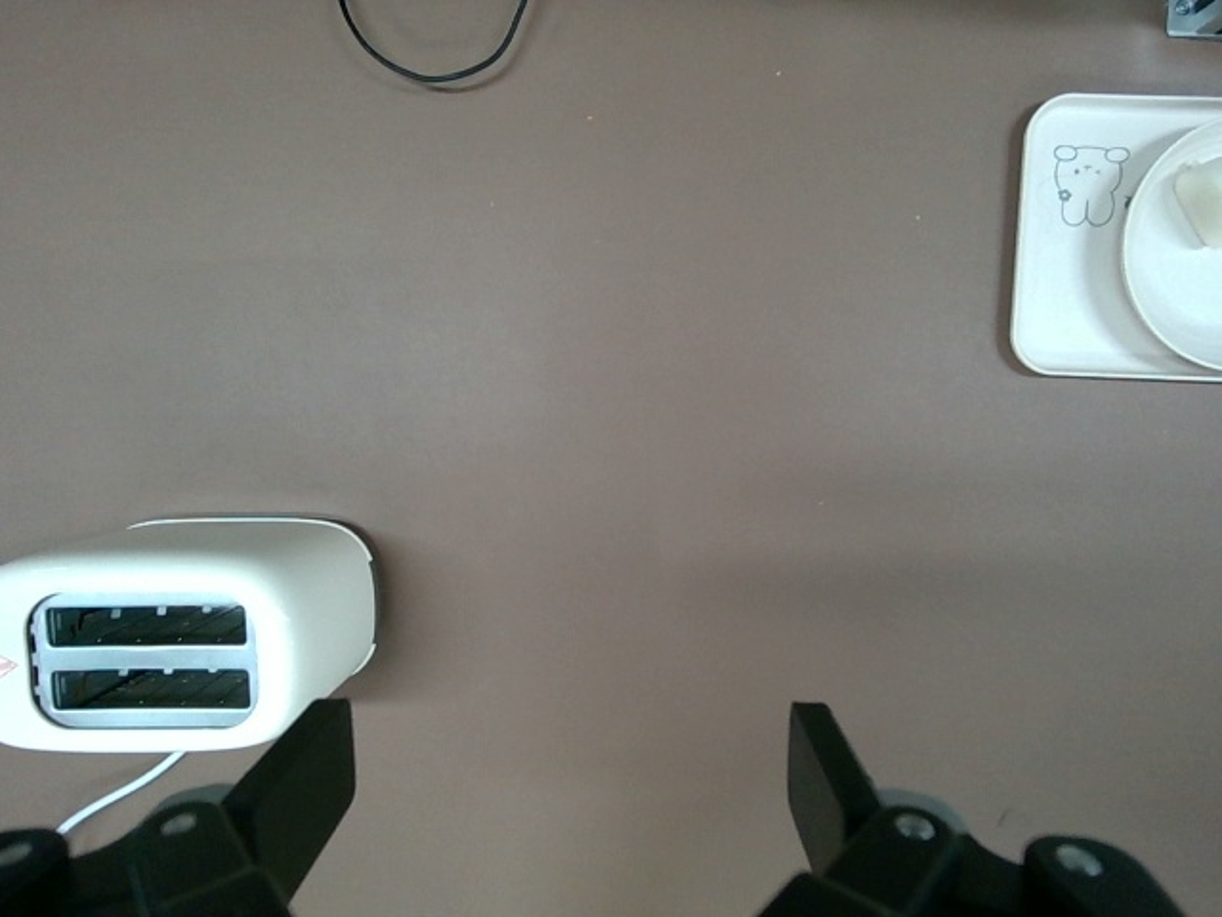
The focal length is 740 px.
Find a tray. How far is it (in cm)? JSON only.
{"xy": [1070, 287], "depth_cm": 59.7}
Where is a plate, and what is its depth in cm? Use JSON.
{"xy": [1188, 287], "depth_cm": 59.6}
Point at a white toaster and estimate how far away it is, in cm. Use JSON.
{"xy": [172, 631], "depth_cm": 50.0}
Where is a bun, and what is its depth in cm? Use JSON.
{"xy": [1194, 191], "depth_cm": 58.5}
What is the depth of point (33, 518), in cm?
62.0
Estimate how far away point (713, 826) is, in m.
0.63
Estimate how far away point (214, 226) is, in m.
0.60
